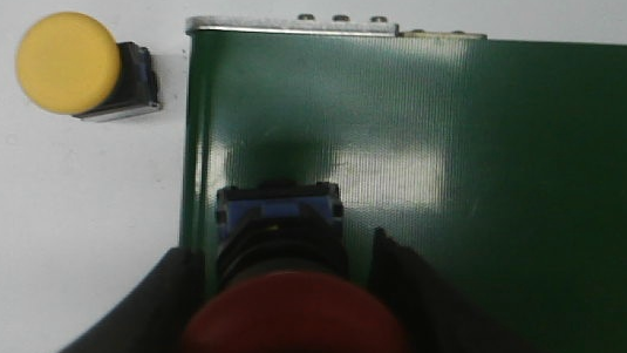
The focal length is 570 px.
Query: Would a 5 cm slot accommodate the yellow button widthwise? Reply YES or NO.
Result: YES
